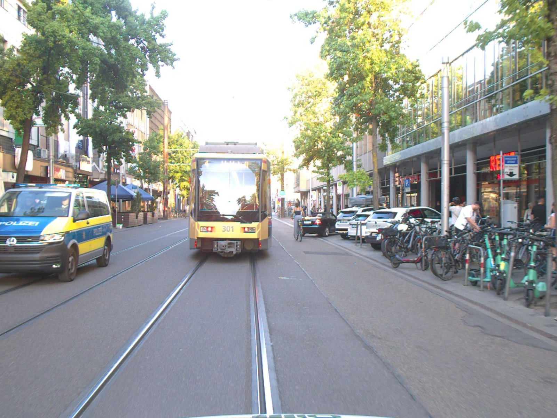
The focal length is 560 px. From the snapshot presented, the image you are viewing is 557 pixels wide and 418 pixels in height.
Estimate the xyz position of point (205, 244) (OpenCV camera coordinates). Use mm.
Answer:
(-2126, 971, 16251)

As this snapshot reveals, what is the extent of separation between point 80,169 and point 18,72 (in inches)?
642

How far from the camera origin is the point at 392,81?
2357 centimetres

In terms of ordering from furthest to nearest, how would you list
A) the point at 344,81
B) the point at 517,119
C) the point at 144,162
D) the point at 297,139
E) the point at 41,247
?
the point at 144,162 > the point at 297,139 > the point at 344,81 > the point at 517,119 > the point at 41,247

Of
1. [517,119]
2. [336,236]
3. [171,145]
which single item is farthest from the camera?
[171,145]

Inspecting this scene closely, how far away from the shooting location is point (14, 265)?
432 inches

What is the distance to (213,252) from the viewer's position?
58.1 feet

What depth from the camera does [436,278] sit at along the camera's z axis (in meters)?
13.4

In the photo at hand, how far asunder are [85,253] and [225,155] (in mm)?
5162

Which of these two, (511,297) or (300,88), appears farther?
(300,88)

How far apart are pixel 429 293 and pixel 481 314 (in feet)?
6.47

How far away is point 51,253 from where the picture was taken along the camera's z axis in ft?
36.6

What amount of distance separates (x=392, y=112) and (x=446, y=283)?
12.2m

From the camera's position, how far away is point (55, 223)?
11581mm

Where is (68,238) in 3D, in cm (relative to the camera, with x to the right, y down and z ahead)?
(-433, 57, 1152)

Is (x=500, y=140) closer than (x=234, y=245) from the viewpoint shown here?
No

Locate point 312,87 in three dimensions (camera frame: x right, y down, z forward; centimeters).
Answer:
(227, -779, 3788)

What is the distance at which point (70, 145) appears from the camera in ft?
142

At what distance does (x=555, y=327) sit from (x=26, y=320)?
744 centimetres

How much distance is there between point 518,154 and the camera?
61.1 feet

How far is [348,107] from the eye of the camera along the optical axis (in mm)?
22943

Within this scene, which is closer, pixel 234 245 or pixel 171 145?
pixel 234 245

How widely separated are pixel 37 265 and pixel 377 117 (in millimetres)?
16776
